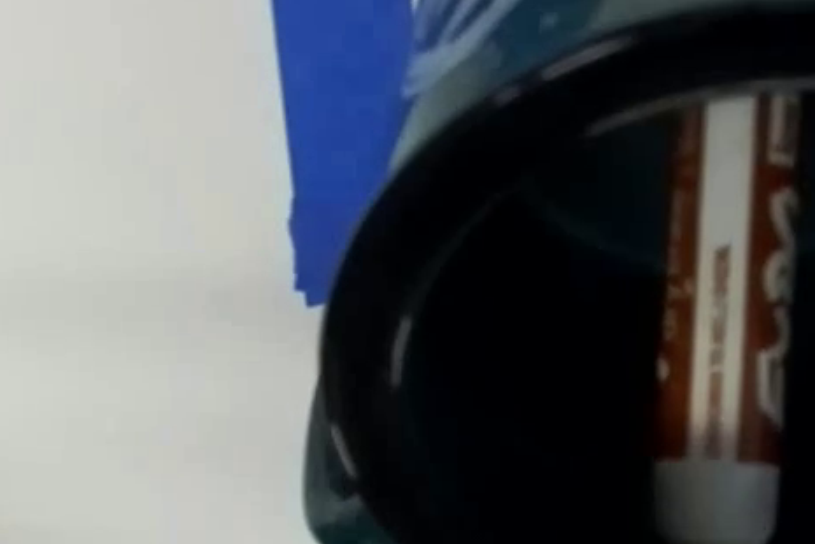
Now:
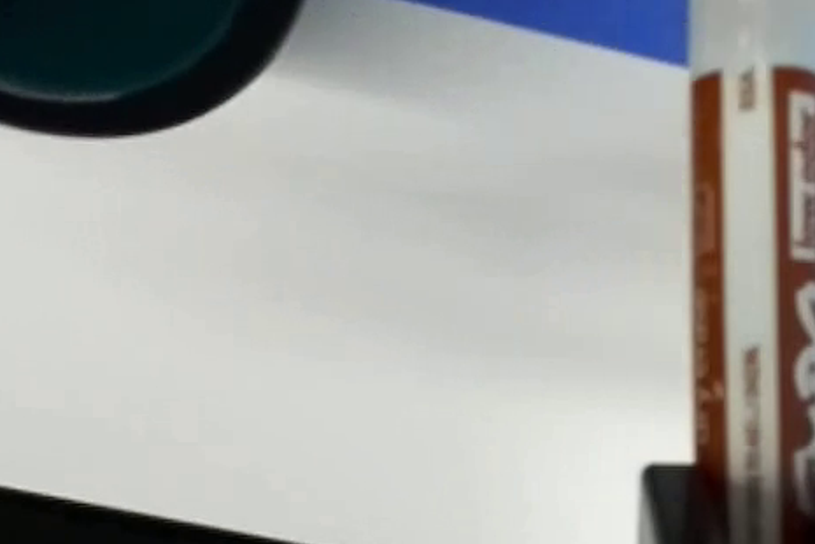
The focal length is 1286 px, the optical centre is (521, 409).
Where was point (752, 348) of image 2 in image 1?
moved
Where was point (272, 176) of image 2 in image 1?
hidden
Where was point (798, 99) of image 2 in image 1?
moved
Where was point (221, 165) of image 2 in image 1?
hidden
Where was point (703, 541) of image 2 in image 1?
on the gripper
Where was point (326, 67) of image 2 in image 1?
out of view
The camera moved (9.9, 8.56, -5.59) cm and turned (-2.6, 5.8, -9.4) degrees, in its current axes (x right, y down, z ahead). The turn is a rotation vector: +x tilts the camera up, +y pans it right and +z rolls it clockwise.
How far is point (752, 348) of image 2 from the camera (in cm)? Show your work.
Match in image 1: it moved, so can't triangulate
Estimated depth: about 15.9 cm
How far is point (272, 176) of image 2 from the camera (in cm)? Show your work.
Match in image 1: hidden, so can't triangulate
Estimated depth: about 36.8 cm
